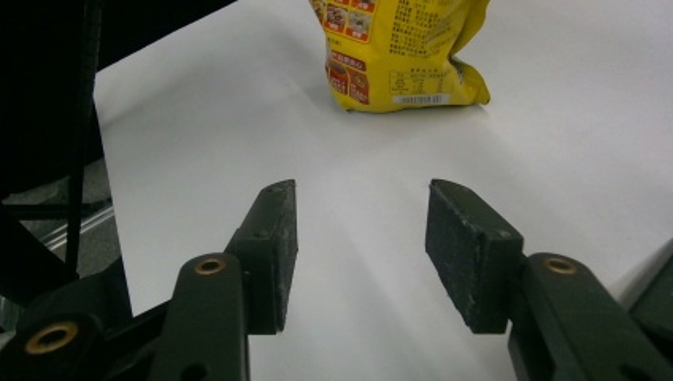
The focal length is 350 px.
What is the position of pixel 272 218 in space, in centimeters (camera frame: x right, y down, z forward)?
(-1.5, 0.7, 8.2)

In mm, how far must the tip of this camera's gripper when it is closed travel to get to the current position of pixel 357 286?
78

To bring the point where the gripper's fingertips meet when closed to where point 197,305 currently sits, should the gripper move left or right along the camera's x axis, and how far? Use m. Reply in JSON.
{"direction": "left", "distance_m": 0.032}

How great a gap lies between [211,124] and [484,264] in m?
0.255

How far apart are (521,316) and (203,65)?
34.4cm

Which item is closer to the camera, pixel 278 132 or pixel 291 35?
pixel 278 132

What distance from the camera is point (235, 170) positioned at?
0.244 m

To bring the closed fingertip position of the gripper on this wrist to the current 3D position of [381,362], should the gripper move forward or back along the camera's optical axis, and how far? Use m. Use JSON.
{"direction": "forward", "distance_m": 0.042}

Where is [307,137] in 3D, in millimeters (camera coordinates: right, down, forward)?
(-20, -37, 245)

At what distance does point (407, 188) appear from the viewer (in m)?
0.203

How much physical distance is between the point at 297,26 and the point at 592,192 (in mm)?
284

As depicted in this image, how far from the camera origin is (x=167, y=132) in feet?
0.942

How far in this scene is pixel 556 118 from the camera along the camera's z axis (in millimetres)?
206

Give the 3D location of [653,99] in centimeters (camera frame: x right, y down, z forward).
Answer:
(18.3, -5.2, 19.7)

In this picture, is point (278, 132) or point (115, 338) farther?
point (278, 132)

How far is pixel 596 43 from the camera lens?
9.14 inches

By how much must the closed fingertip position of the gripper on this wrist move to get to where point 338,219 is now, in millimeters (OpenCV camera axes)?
(-7, 11, 90)

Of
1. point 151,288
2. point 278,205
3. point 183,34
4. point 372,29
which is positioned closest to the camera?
point 278,205

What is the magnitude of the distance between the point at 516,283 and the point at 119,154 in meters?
0.311

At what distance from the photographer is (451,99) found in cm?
20.9

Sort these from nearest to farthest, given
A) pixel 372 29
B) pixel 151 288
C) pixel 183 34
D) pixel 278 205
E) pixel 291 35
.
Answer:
1. pixel 278 205
2. pixel 372 29
3. pixel 151 288
4. pixel 291 35
5. pixel 183 34

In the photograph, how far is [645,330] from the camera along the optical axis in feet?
0.198

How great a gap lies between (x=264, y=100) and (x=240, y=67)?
0.200 ft

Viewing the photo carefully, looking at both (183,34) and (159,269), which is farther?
(183,34)

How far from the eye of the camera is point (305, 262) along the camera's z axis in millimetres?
192

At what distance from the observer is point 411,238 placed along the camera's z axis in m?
0.185
